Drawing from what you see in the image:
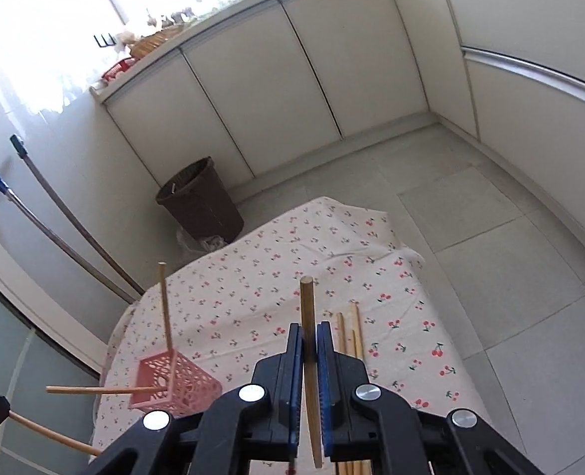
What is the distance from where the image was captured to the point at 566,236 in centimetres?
54.3

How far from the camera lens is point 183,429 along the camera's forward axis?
0.226 ft

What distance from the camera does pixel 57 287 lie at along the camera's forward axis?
0.61 metres

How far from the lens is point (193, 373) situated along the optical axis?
344 millimetres

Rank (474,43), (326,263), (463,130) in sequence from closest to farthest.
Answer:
(326,263) < (474,43) < (463,130)

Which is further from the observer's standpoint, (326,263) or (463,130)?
(463,130)

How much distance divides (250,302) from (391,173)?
798 mm

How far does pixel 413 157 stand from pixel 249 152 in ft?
2.14

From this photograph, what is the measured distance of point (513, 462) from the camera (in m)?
0.04

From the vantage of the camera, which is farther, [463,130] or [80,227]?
[463,130]

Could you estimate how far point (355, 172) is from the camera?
117.0 centimetres

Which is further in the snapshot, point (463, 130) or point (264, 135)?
point (264, 135)

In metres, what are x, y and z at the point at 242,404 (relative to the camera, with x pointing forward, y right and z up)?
(0.072, -0.014, -0.044)

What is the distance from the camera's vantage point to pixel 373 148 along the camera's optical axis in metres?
1.25

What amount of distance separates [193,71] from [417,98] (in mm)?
894

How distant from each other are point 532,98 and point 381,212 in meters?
0.45

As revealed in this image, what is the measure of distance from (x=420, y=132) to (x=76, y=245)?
134.3cm

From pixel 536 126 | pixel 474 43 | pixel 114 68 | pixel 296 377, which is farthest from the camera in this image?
pixel 114 68

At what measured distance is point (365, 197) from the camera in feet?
3.34

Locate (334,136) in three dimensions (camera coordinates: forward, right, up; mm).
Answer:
(1216, 167, 418)

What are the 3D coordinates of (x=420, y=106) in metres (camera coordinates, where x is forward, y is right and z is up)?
(1.131, 0.528, 0.563)

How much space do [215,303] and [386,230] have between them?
0.33m

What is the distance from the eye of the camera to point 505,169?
31.38 inches
